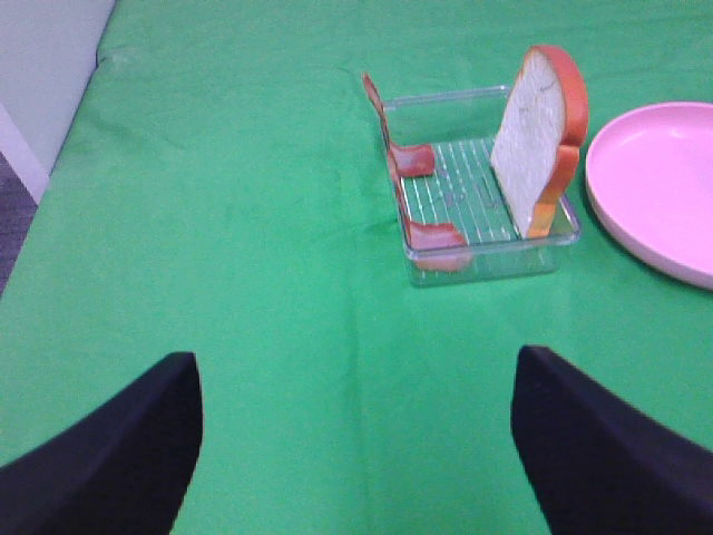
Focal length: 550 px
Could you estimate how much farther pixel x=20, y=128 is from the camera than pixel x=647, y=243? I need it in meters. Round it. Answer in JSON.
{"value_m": 0.08}
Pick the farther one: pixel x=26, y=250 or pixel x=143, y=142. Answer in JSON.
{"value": "pixel x=143, y=142"}
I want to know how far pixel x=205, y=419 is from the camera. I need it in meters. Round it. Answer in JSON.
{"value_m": 0.38}
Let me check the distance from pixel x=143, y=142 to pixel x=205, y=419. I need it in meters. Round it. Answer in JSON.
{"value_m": 0.32}
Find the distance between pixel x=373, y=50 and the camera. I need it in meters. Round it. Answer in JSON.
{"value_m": 0.67}
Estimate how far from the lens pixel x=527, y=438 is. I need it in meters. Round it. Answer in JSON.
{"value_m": 0.11}
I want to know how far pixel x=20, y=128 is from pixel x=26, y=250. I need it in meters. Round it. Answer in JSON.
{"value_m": 0.12}
